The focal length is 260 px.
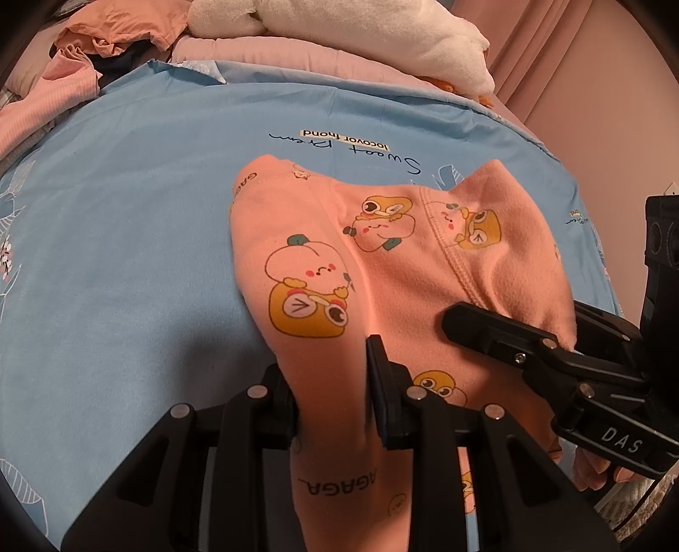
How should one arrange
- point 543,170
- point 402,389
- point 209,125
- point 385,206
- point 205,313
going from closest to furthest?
point 402,389, point 205,313, point 385,206, point 209,125, point 543,170

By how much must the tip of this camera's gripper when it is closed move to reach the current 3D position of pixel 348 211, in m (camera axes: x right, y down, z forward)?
(0.004, -0.075, 0.019)

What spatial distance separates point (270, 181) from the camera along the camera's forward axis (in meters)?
0.133

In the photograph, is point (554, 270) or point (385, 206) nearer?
point (554, 270)

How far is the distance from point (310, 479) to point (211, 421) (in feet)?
0.133

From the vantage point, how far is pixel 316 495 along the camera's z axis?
7.1 centimetres

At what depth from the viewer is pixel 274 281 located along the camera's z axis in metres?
0.100

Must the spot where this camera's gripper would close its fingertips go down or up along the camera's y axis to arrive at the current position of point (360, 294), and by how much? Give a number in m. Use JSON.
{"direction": "up", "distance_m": 0.028}

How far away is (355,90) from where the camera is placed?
0.923 feet

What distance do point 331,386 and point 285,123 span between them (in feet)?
0.881

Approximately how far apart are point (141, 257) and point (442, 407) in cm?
17.5

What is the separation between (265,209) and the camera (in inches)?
4.81

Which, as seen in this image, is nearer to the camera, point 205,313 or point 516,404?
point 516,404

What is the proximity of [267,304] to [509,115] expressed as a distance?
3.051 ft

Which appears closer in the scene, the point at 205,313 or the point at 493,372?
the point at 493,372

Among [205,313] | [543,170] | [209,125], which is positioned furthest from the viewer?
[543,170]

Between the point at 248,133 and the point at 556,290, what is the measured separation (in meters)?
0.275

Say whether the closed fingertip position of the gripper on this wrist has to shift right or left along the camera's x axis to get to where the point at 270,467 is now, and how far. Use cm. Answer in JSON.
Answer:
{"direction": "left", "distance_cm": 3.3}

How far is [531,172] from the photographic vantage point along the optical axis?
0.387 m

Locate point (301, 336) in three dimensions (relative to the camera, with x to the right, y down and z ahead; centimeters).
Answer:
(-1.4, 2.0, 8.9)

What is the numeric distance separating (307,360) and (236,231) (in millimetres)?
74

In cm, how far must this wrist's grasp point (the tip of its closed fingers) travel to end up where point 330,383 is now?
4.7

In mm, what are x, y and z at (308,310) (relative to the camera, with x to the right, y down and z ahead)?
(-12, 11, 94)

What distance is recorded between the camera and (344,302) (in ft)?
0.338

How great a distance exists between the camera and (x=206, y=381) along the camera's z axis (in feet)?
0.357

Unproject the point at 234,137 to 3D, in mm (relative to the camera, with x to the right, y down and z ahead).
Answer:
(-105, -139, 211)

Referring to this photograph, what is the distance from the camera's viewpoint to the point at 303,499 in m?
0.072
